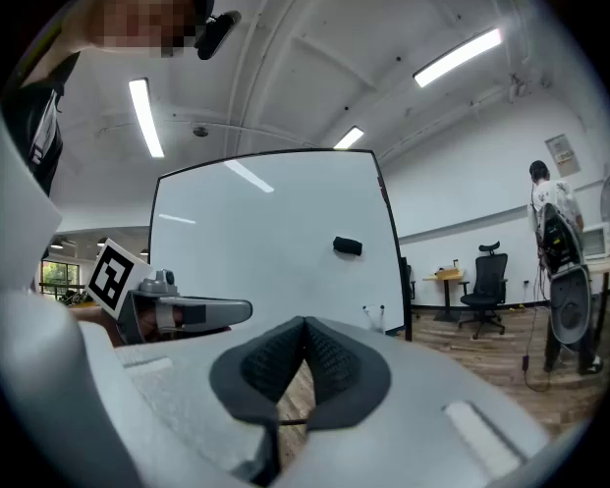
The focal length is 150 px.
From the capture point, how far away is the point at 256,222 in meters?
0.60

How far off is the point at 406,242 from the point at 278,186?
293.9cm

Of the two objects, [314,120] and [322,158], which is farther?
[314,120]

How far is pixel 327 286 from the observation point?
0.57m

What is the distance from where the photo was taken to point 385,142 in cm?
243.7

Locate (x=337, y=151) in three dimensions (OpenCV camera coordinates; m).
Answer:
(0.167, -0.478, 0.683)

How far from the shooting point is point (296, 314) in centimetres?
54.7

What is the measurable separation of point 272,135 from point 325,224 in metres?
2.34

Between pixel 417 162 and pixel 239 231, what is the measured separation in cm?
332.7

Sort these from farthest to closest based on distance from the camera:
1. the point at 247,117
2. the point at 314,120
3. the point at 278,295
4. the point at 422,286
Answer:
1. the point at 422,286
2. the point at 314,120
3. the point at 247,117
4. the point at 278,295

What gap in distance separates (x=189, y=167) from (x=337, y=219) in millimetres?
834

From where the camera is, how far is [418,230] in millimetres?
2379

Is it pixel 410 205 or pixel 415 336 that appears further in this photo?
pixel 410 205

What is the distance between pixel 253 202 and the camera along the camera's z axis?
0.61 metres

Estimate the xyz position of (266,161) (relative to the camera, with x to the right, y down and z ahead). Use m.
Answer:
(-0.185, -0.398, 0.648)

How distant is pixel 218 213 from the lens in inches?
23.42

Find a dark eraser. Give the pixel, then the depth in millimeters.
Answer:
(347, 247), 568 millimeters

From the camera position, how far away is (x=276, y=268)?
1.878 feet
